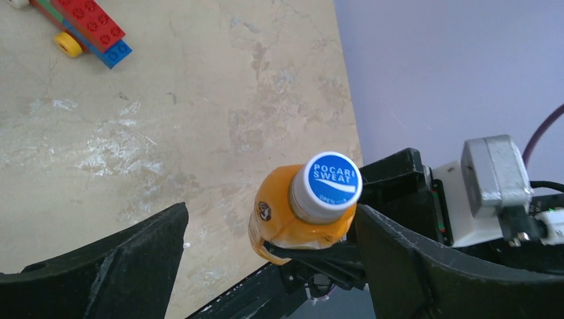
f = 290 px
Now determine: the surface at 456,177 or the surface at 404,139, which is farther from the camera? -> the surface at 404,139
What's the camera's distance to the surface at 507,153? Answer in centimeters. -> about 16.2 cm
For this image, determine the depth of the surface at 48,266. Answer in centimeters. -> about 7.2 cm
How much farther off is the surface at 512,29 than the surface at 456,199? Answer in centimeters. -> about 32.0 cm
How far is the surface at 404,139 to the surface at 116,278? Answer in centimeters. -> about 73.0 cm
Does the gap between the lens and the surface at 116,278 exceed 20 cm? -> no
